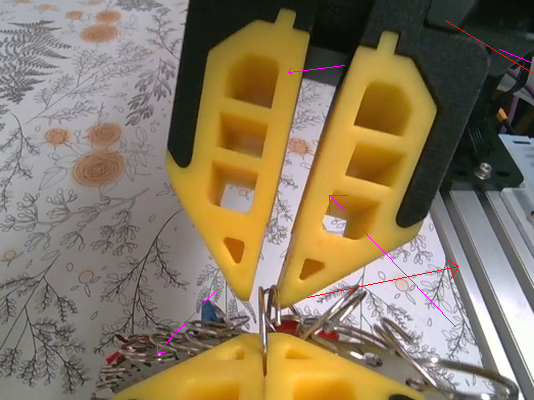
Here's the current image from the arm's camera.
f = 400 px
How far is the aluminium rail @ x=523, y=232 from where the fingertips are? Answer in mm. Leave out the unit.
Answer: 280
